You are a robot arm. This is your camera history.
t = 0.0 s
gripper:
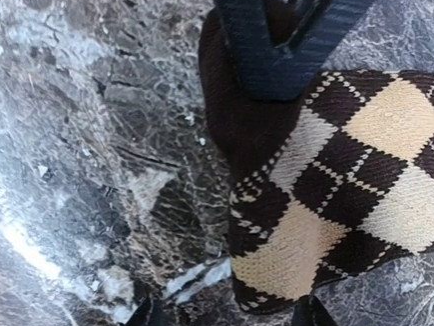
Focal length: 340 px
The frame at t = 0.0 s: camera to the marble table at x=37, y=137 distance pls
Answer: 0.104 meters.
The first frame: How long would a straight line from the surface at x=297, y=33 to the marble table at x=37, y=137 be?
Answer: 0.087 meters.
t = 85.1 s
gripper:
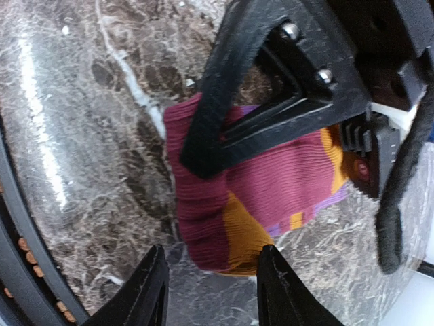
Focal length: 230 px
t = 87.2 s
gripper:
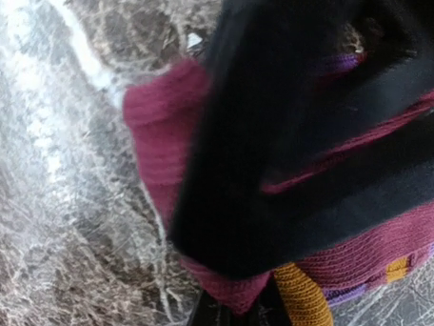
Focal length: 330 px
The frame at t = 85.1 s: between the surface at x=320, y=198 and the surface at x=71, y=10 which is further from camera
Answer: The surface at x=320, y=198.
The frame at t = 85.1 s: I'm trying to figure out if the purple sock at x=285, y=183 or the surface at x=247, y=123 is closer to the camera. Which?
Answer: The surface at x=247, y=123.
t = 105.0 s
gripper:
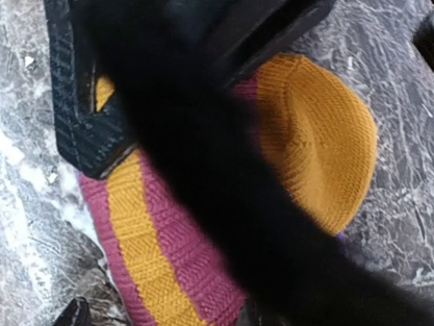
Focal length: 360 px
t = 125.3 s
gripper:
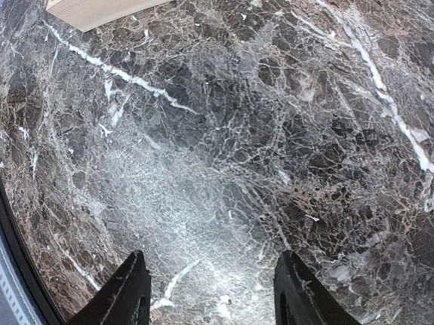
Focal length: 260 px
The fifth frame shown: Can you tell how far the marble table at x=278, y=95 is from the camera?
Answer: 0.153 meters.
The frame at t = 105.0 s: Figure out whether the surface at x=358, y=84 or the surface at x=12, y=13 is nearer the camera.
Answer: The surface at x=12, y=13.
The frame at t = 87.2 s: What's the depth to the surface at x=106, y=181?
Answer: 0.085 meters.
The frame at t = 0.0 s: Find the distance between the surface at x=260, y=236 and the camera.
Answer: 0.097 meters.
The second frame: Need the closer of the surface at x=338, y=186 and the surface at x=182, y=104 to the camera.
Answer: The surface at x=182, y=104.
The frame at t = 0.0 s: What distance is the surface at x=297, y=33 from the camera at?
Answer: 0.078 meters.
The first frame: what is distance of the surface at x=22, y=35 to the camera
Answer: 0.104 meters.
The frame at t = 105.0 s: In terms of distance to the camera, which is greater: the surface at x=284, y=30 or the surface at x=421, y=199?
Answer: The surface at x=421, y=199.
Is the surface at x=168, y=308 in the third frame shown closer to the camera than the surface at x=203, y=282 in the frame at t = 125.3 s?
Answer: Yes.
